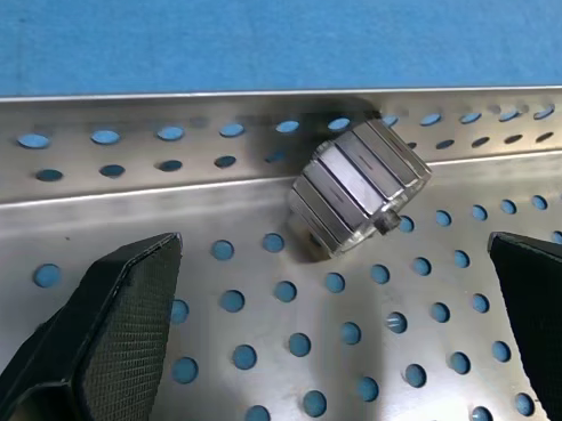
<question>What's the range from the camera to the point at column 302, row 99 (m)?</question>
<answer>0.110 meters.</answer>
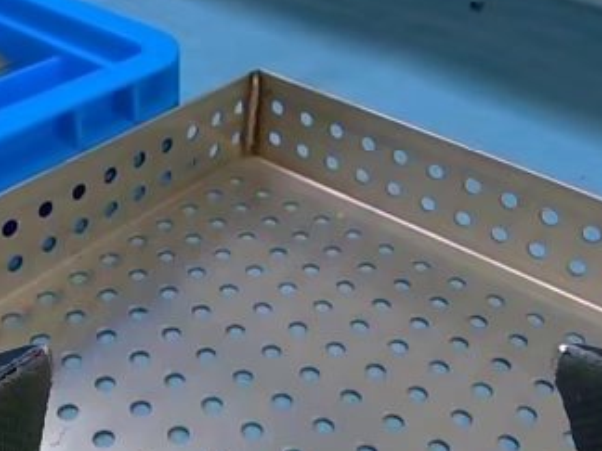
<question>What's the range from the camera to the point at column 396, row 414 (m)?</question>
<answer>0.208 meters.</answer>
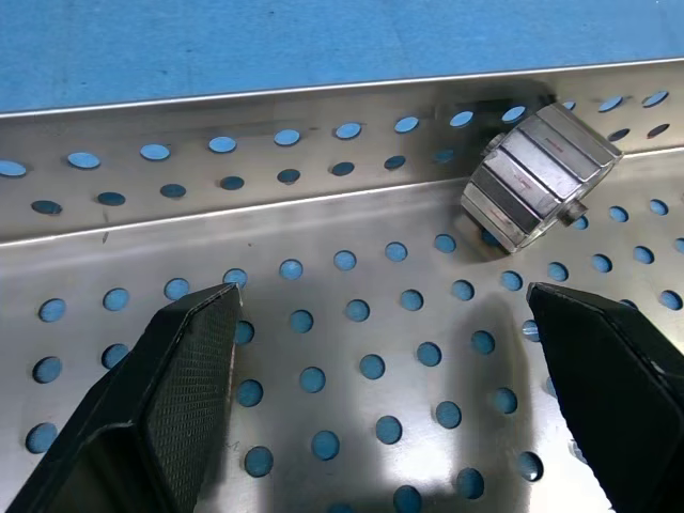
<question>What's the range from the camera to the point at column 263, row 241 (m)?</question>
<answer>0.114 meters.</answer>
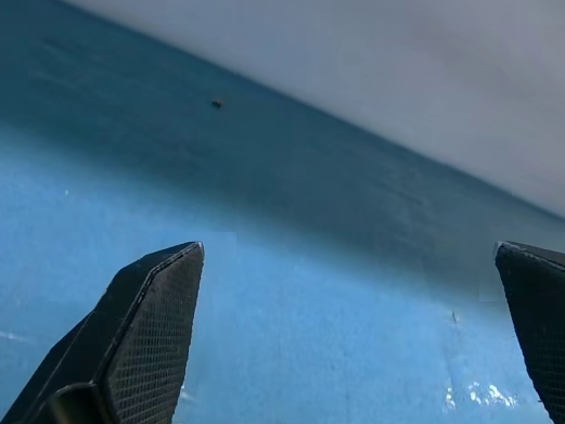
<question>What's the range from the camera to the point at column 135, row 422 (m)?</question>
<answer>0.065 meters.</answer>
